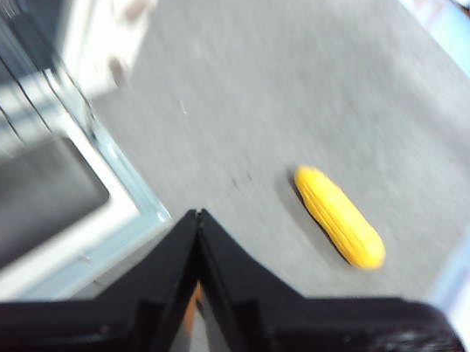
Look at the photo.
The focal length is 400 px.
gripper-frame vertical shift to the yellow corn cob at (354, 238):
Down: 19.2 centimeters
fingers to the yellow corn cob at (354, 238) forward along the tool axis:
28.5 centimeters
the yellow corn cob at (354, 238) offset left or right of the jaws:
Right: 17.9 centimeters
